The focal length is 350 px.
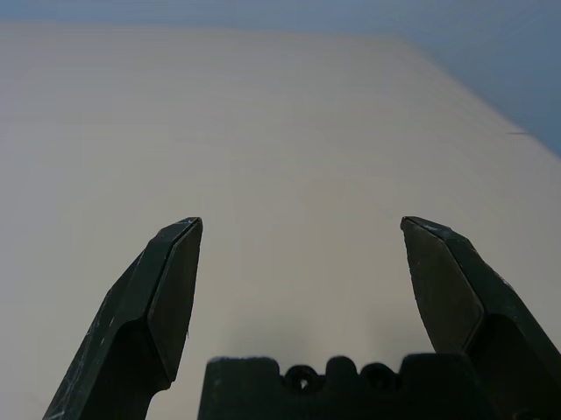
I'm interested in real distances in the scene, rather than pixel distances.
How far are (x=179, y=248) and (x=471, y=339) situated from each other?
0.253 ft

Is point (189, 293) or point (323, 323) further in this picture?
point (323, 323)

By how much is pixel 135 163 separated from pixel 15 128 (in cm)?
14.3

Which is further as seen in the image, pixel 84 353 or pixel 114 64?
pixel 114 64

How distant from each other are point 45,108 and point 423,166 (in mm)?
421

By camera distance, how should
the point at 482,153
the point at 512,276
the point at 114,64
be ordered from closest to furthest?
1. the point at 512,276
2. the point at 482,153
3. the point at 114,64

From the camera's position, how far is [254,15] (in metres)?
0.59

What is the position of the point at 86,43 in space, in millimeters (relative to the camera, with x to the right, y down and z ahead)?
(-299, -264, 540)

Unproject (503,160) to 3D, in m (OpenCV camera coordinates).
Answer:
(0.247, -0.053, 0.368)

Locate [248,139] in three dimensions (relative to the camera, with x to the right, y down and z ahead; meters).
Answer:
(-0.029, -0.077, 0.378)

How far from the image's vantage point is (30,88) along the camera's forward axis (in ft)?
1.38

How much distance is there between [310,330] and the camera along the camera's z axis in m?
0.19

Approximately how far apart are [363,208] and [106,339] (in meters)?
0.25

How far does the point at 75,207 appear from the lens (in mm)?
279

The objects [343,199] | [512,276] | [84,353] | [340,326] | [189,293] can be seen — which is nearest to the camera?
[84,353]

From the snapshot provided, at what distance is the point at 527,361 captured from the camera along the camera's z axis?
68mm

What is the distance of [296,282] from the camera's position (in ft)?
0.73

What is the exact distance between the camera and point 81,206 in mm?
281

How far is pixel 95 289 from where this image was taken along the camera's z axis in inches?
8.43

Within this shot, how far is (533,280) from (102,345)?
0.854 ft

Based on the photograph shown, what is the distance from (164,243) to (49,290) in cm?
16.5

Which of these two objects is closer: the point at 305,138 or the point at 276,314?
the point at 276,314

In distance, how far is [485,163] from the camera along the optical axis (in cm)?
36.2
